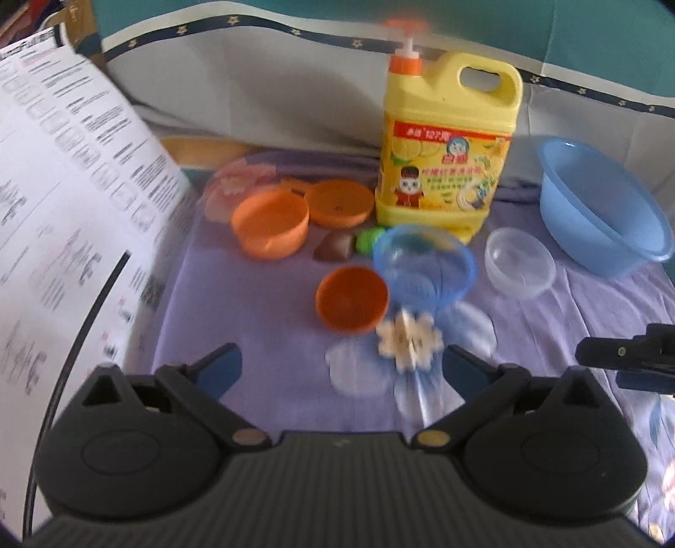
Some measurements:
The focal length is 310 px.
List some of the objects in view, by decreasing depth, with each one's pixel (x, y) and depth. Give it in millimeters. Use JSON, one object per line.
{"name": "brown object", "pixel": [201, 153], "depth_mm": 457}
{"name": "orange bowl", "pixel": [272, 224], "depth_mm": 380}
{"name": "brown object", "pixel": [337, 246], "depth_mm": 355}
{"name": "transparent blue bowl", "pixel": [422, 268], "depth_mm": 353}
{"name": "clear plastic bowl", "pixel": [518, 264], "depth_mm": 352}
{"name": "green object", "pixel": [365, 241], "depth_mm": 352}
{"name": "orange bowl", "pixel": [351, 299], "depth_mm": 297}
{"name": "yellow detergent bottle", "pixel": [446, 143], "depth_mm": 295}

